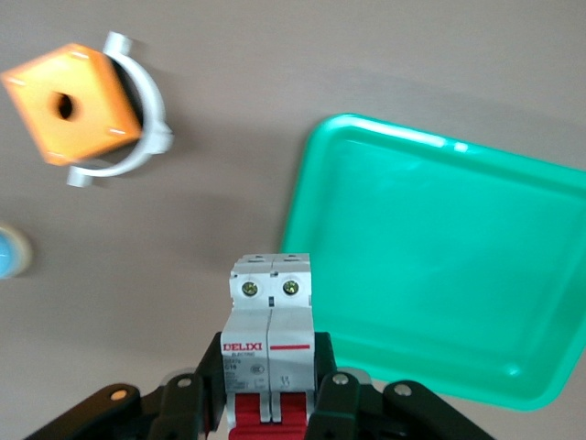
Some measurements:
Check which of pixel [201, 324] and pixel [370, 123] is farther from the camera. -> Pixel [201, 324] is the more distant one.
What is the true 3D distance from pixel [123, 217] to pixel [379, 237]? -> Best guess: 27.3 centimetres.
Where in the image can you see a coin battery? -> I'd need a view that shows the coin battery, and this one doesn't.
